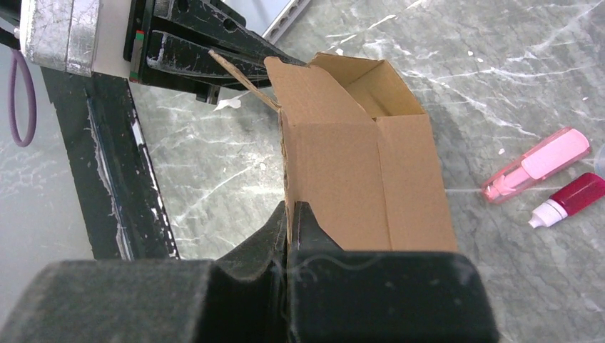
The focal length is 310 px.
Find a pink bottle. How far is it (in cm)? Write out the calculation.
Position in the image: (563, 148)
Edge pixels: (527, 152), (543, 179)
Span in the image = √((543 - 527)² + (179 - 152)²) = 31 px
True span ≈ 2.5 cm
Depth = focal length × true span / span in the image = 310 × 2.5 / 31 = 25.0 cm
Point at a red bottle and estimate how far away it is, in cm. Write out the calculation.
Position in the image: (583, 192)
Edge pixels: (559, 190), (574, 213)
Span in the image = √((574 - 559)² + (213 - 190)²) = 27 px
True span ≈ 2.0 cm
Depth = focal length × true span / span in the image = 310 × 2.0 / 27 = 23.0 cm
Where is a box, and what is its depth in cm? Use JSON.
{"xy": [362, 167], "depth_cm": 17.1}
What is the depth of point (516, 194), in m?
0.259
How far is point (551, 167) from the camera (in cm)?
24.7
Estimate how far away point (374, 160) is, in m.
0.176
